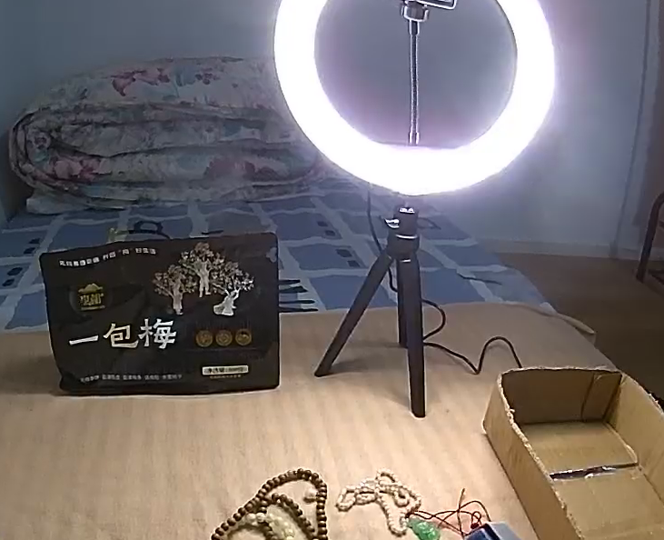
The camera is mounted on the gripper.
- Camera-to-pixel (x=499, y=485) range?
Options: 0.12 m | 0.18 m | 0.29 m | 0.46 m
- 0.46 m
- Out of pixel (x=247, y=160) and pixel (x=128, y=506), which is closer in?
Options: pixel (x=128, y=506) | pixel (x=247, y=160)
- pixel (x=128, y=506)
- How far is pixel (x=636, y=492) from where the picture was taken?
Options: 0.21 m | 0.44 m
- 0.44 m
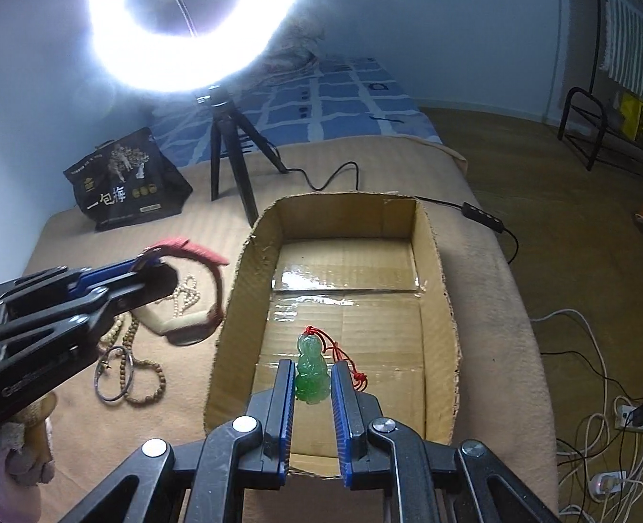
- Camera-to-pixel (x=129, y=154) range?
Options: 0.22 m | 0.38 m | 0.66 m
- 0.38 m
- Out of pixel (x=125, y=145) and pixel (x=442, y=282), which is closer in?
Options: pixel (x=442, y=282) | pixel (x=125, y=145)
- pixel (x=442, y=282)
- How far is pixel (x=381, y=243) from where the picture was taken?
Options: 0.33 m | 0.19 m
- 0.33 m
